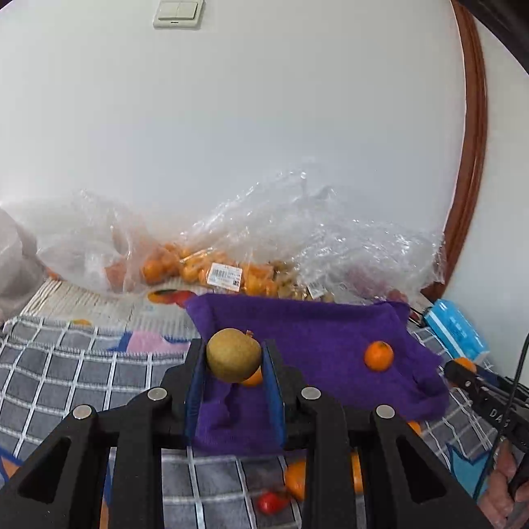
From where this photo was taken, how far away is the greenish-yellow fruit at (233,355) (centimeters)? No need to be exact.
The greenish-yellow fruit at (233,355) sits about 11 centimeters away.

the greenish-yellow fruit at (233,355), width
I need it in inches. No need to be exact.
I'd estimate 1 inch.

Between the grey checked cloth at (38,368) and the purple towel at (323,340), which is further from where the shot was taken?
Farther: the purple towel

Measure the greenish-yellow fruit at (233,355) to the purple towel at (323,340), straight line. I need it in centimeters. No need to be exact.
About 27 centimeters.

